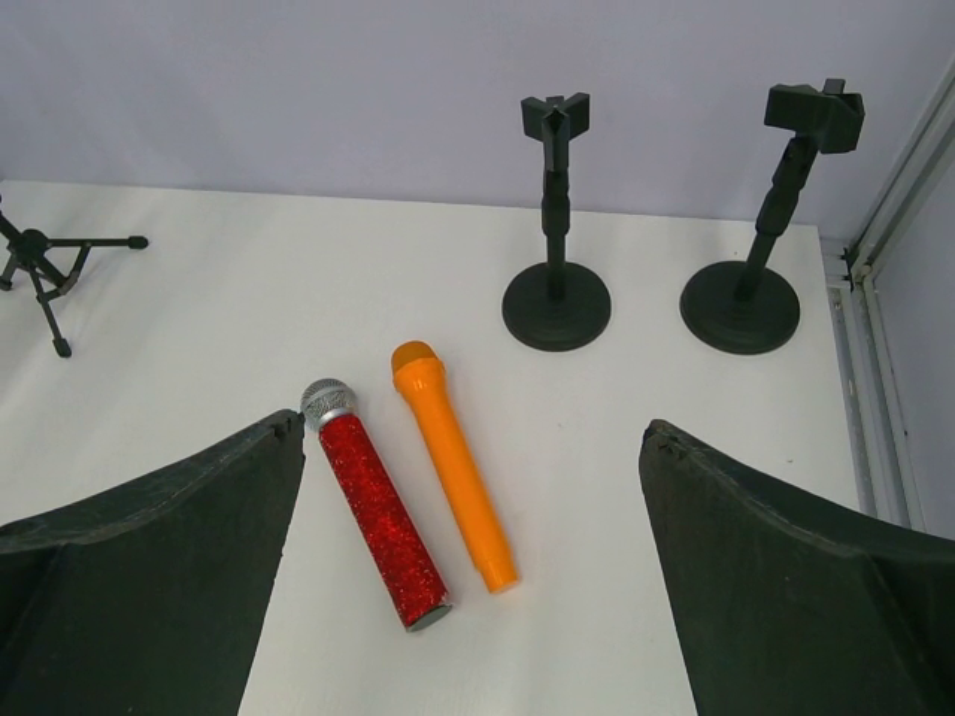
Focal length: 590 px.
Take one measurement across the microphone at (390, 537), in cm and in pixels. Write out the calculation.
Real span ≈ 22.3 cm
Edges: (317, 382), (431, 622)
Span in pixels = √((431 − 317)² + (622 − 382)²) = 266 px
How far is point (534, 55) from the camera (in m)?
0.545
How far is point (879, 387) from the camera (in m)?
0.546
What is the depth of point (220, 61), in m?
0.618
